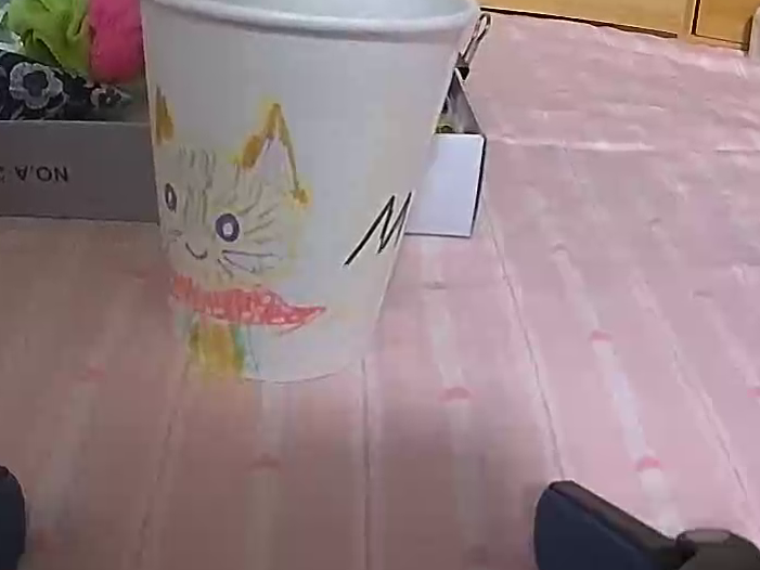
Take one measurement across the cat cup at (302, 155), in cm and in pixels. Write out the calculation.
Actual size ≈ 6.3 cm
Edges: (154, 172), (435, 140)
Size in the image = √((435 - 154)² + (172 - 140)²) = 283 px
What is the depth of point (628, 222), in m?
0.268
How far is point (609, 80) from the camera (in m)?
0.409
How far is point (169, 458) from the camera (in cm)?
16.9
